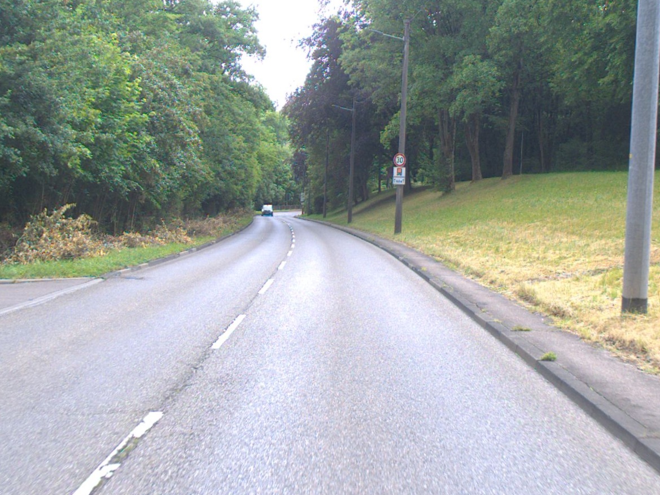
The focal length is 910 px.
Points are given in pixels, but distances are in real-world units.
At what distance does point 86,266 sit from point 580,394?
557 inches

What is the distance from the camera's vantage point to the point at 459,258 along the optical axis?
933 inches

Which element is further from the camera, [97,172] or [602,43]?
[602,43]

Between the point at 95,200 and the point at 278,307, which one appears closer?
the point at 278,307

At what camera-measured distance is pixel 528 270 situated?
711 inches

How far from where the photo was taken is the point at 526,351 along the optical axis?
954 cm

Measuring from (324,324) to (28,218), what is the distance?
17.4 m

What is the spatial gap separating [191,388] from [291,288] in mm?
9507

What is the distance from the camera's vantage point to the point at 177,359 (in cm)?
921

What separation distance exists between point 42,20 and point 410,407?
16.5m

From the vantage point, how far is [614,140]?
6372 cm

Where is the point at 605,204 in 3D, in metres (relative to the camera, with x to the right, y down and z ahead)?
(9.15, -1.35, 29.85)

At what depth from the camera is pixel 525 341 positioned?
9.99 m

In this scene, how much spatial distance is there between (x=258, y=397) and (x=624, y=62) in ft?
136

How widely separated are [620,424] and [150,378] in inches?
164

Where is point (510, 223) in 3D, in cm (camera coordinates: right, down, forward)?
(656, -83, 3284)

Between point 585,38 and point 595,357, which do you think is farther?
point 585,38

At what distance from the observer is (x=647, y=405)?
6.87m

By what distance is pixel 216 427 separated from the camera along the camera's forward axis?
21.3ft

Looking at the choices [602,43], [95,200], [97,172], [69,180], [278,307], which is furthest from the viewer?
[602,43]

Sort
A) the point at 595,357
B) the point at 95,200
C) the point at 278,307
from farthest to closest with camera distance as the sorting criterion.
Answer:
1. the point at 95,200
2. the point at 278,307
3. the point at 595,357

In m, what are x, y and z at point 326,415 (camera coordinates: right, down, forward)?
(-0.02, 1.19, 6.86)

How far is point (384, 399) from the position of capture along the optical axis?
24.7 feet
